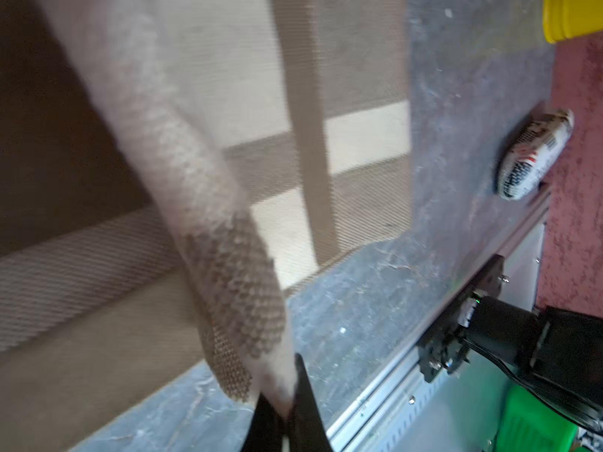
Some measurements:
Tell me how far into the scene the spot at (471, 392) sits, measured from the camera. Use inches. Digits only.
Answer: 18.3
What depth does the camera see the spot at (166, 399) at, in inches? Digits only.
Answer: 5.4
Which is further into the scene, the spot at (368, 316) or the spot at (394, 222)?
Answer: spot at (368, 316)
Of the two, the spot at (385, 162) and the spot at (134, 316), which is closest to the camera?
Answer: spot at (134, 316)
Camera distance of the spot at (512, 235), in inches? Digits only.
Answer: 16.7
